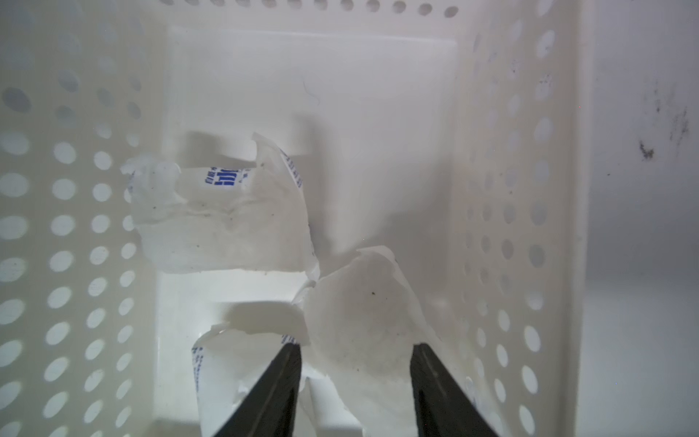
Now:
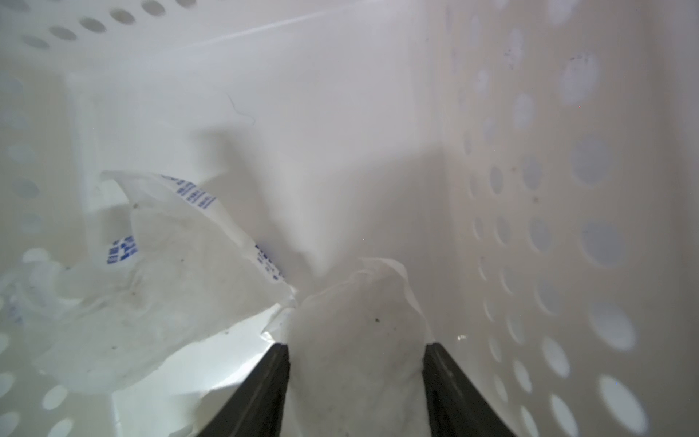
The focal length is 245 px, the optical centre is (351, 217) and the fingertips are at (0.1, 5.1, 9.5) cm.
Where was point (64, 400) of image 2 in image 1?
[132, 256]
